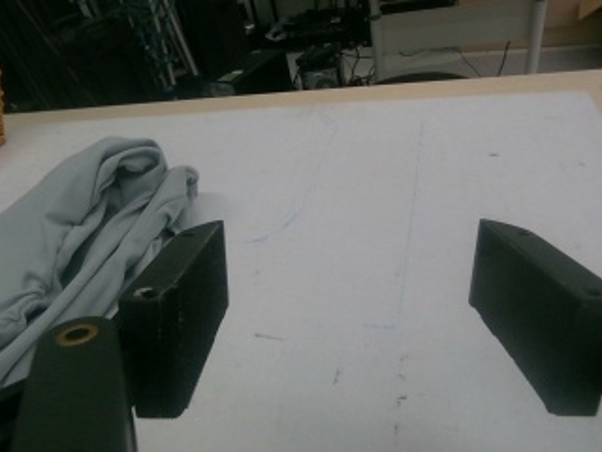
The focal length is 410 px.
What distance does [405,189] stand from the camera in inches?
10.38

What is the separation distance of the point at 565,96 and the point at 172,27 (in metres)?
2.344

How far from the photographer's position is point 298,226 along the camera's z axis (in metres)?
0.256

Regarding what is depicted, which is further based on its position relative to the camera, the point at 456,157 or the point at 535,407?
the point at 456,157

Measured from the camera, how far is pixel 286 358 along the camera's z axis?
0.184 m

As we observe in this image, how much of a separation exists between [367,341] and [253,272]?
3.14 inches

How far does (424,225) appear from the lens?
0.233 m

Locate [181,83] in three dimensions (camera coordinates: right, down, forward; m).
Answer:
(-0.672, -0.802, 2.317)

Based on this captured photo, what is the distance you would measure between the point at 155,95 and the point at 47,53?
901 mm

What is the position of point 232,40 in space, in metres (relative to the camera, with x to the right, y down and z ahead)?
(-0.400, -1.084, 2.390)

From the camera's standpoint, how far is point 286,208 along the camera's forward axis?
0.274m

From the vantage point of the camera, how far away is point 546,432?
0.455 ft

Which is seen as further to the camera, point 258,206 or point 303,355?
point 258,206

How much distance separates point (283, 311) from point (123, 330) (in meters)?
0.140

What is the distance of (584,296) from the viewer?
65mm

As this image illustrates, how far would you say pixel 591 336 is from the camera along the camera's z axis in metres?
0.066

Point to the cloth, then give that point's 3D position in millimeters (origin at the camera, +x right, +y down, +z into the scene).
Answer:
(38,255), at (-154, 17, 243)

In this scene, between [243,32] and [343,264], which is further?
[243,32]
